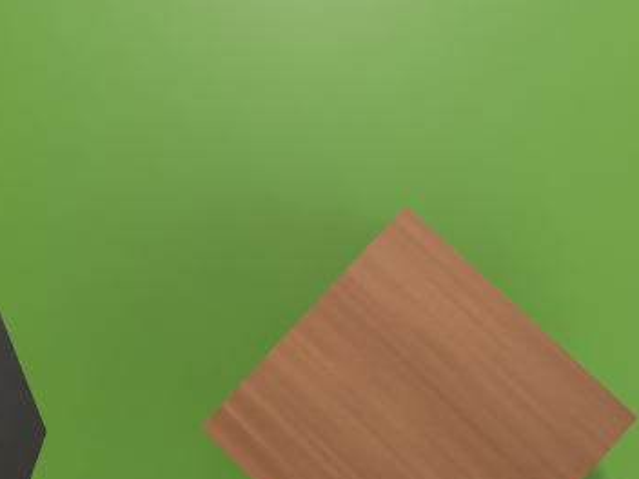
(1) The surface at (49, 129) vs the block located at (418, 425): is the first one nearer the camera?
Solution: No.
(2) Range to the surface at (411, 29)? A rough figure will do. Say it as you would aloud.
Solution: Fourteen centimetres.
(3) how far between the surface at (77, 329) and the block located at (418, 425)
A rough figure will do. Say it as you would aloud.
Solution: Eight centimetres.
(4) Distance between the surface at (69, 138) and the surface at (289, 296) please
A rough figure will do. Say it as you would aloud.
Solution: Five centimetres.
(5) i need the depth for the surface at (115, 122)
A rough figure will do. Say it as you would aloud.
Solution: Fifteen centimetres.
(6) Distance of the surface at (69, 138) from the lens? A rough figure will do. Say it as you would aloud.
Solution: Fifteen centimetres.
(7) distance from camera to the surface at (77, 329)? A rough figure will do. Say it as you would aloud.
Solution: Fifteen centimetres.
